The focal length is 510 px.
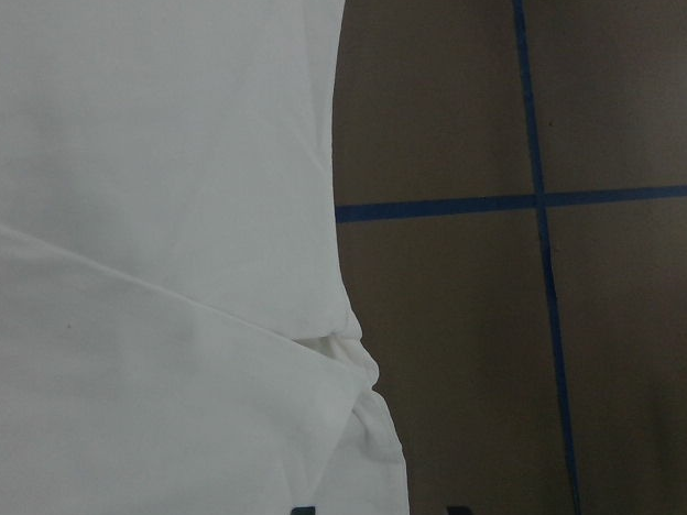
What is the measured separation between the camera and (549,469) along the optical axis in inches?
14.08

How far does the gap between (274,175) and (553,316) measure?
0.757 ft

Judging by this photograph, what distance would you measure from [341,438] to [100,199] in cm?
17.0

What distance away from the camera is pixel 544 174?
377 millimetres

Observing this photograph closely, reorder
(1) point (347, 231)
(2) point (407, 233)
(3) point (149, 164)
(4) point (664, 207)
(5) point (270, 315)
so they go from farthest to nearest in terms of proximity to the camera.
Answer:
1. (4) point (664, 207)
2. (2) point (407, 233)
3. (1) point (347, 231)
4. (5) point (270, 315)
5. (3) point (149, 164)

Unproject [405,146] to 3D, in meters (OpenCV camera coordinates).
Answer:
(0.038, -0.068, 0.317)

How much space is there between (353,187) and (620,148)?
263 mm

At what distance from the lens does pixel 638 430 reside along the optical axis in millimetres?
409

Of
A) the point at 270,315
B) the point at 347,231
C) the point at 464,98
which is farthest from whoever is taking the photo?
the point at 464,98

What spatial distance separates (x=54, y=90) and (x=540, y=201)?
309mm

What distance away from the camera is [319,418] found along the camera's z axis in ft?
0.883

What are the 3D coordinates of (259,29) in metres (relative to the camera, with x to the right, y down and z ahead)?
(-0.044, -0.120, 0.270)

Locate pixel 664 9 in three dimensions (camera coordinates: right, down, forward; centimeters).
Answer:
(29.8, -23.1, 47.3)

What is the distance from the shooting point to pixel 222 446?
24.6cm

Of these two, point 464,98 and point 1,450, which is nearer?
point 1,450

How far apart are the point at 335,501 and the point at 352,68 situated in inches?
9.60

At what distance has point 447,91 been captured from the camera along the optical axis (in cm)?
33.7

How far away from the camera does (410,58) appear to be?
0.323 meters

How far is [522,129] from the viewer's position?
1.210 ft

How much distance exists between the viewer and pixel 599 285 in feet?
1.307

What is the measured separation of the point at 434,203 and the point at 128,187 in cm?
18.0

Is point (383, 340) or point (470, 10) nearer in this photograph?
point (383, 340)

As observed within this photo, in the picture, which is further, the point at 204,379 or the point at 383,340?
the point at 383,340
